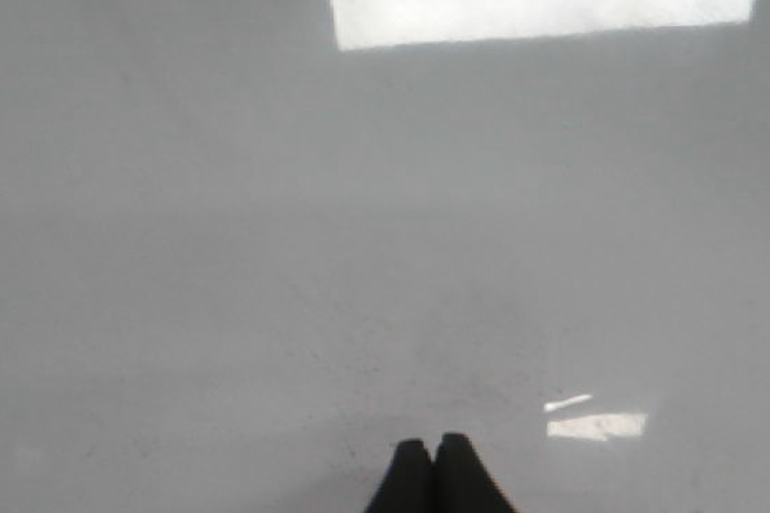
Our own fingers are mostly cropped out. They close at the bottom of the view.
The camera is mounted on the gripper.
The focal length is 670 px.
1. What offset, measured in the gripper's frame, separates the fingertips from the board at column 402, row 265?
left: 7 mm, up: 28 mm and forward: 40 mm
